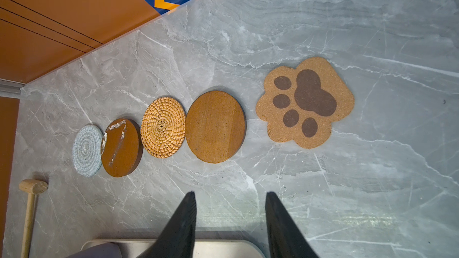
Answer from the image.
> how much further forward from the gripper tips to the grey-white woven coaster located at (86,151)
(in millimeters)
235 mm
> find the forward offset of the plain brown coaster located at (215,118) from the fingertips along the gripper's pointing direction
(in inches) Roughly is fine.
7 in
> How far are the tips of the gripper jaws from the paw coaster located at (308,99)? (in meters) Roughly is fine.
0.19 m
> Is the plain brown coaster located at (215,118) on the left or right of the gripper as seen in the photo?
Left
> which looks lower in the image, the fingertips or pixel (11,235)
Pixel (11,235)
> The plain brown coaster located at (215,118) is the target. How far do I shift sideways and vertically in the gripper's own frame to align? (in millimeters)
34 mm to the left; 54 mm down
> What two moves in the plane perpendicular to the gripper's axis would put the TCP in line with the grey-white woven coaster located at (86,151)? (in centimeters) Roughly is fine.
34 cm to the left; 17 cm down
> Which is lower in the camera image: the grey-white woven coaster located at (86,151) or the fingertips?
The fingertips
